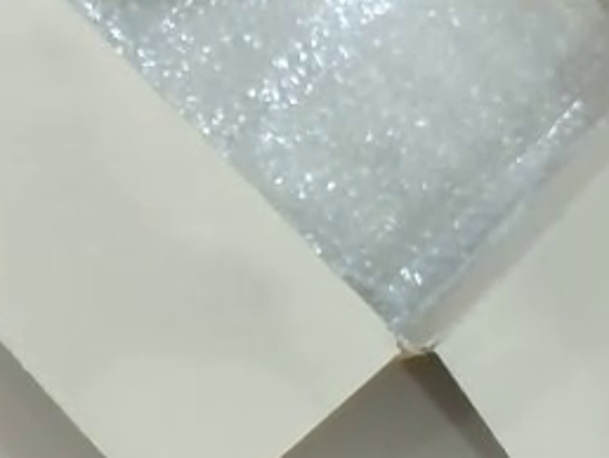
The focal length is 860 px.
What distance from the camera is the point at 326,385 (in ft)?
1.080

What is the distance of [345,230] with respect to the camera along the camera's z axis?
42.0 centimetres

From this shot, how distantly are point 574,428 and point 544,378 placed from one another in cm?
3.3

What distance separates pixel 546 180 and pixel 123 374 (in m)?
0.228

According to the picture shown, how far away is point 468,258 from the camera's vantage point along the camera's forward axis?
16.22 inches

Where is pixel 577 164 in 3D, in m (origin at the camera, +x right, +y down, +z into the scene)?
(0.129, -0.031, 0.390)

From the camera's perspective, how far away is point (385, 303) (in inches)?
16.23

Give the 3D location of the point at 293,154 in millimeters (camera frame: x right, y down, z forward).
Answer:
(-5, -37, 426)

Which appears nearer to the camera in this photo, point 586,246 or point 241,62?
point 586,246

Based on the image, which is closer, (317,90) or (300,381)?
(300,381)

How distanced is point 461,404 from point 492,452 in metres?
0.030

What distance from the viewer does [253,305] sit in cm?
33.3

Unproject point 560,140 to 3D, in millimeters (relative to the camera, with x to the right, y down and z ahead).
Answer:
(138, -48, 446)

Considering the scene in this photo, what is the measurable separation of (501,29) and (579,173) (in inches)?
4.67

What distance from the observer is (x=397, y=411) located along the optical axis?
0.422 m

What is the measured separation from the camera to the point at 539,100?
453 millimetres

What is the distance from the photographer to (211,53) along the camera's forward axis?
1.420 feet

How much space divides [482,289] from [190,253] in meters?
0.117

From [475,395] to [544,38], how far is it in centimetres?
22.7

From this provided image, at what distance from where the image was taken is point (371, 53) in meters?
0.445
